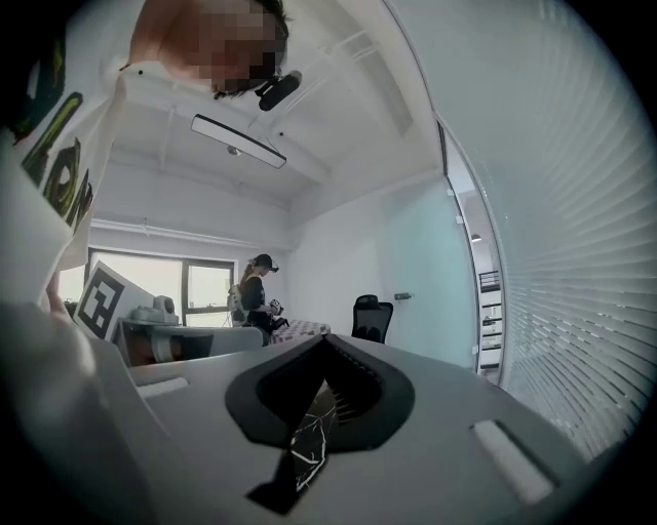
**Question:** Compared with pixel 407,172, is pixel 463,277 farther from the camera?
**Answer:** No.

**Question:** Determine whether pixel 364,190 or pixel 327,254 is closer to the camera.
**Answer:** The nearer one is pixel 364,190.

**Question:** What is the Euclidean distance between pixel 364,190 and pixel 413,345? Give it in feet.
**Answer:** It comes to 7.4 feet.

